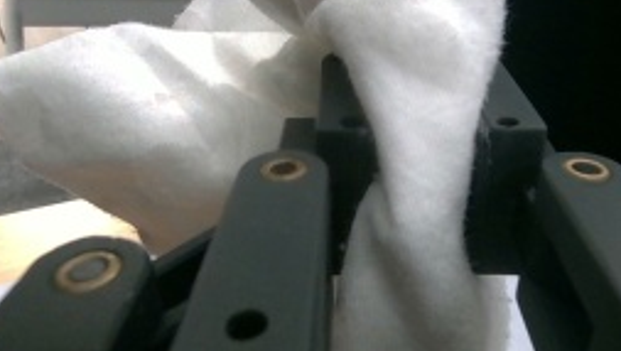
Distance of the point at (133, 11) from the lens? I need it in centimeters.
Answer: around 180.8 centimeters
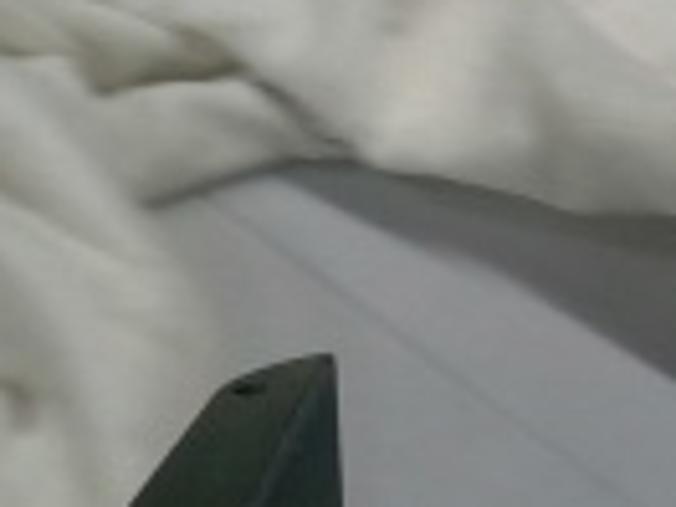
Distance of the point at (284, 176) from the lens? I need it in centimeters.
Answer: around 20.6 centimeters
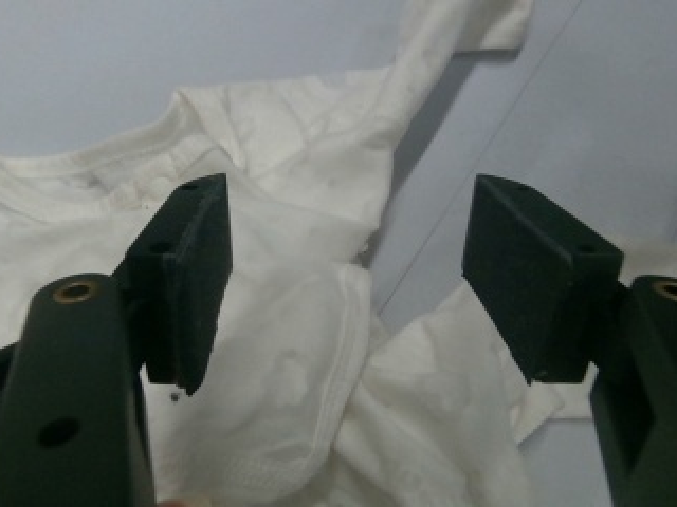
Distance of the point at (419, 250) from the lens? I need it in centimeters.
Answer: around 19.5 centimeters
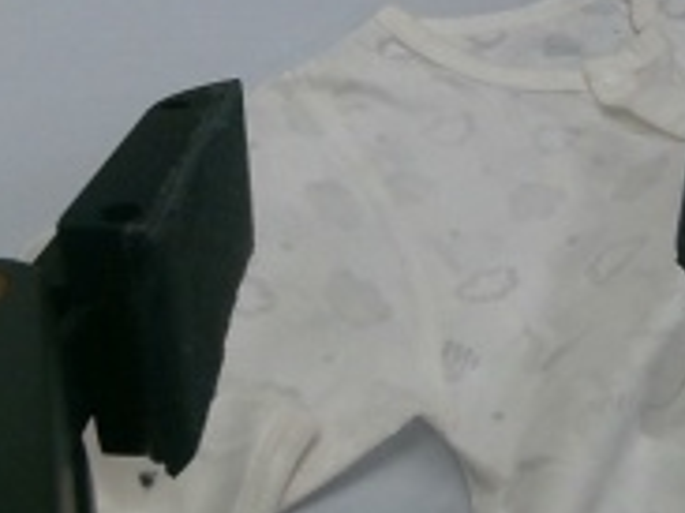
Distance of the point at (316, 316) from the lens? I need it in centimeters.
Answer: around 23.7 centimeters
